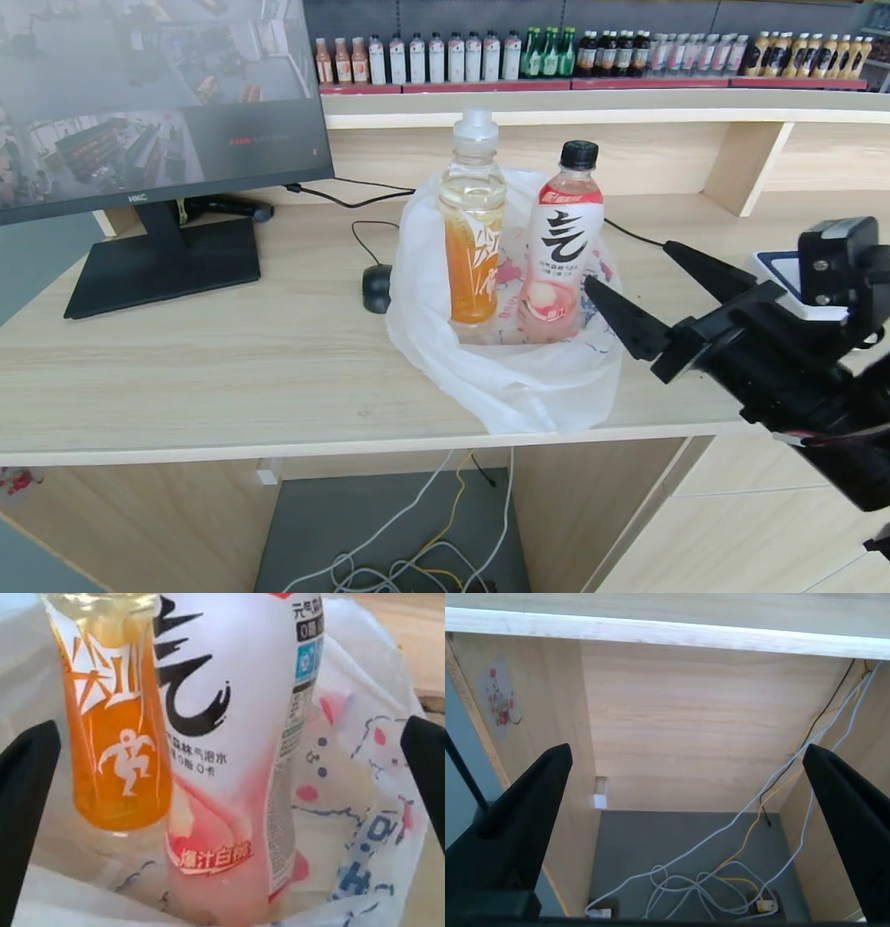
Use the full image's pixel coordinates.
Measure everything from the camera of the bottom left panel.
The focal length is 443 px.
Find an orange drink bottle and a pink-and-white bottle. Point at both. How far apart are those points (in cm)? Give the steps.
Orange drink bottle: at (104, 684), depth ≈ 22.4 cm
Pink-and-white bottle: at (231, 723), depth ≈ 15.7 cm
Difference in the image plane ≈ 6.5 cm
Depth difference = 22.4 - 15.7 = 6.7 cm
Straight-line distance = √(difference in the image plane² + depth difference²) = √(6.5² + 6.7²) = 9.3 cm
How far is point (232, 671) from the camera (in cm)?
14.6
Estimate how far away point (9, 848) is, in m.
0.086
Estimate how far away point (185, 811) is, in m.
0.193
